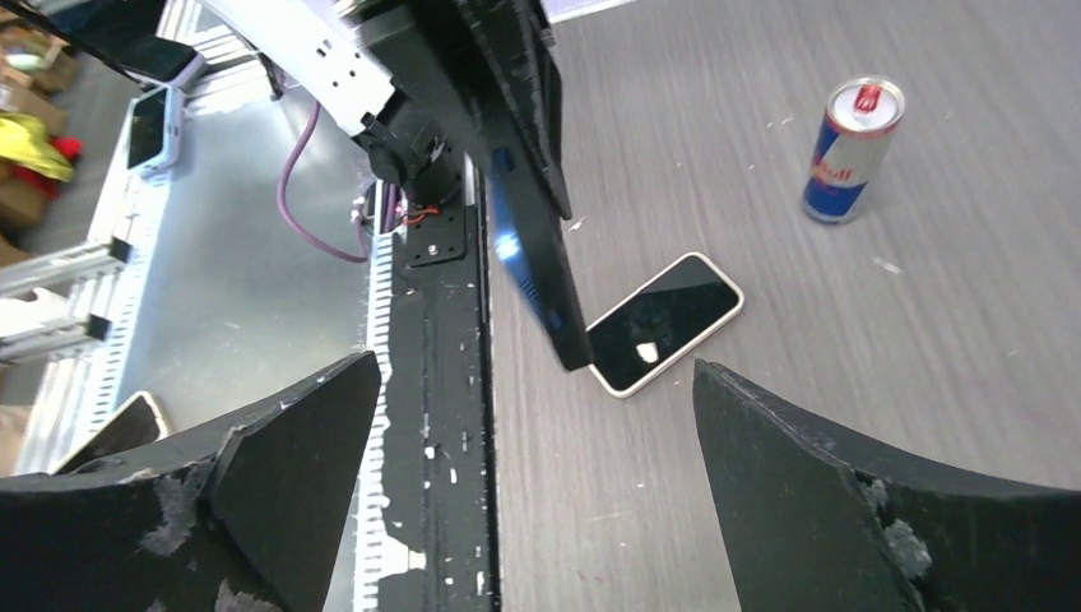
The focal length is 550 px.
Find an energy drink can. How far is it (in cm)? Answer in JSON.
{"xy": [864, 107], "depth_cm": 40.8}
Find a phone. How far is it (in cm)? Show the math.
Position in the image: (681, 306)
Edges: (594, 372), (723, 274)
Apparent size = sqrt((723 - 594)^2 + (372 - 274)^2) = 162 px
True size ≈ 15.1 cm
Depth = focal length * true size / apparent size = 550 * 15.1 / 162 = 51.3 cm
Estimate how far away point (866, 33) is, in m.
0.59
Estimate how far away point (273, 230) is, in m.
0.70
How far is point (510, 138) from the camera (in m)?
0.22
